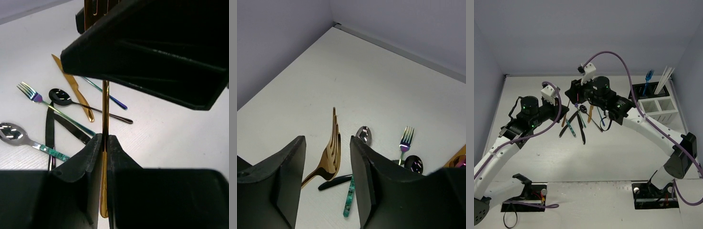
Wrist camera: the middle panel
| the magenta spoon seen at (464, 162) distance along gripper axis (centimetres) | 9.5 |
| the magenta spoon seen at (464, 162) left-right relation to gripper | right |
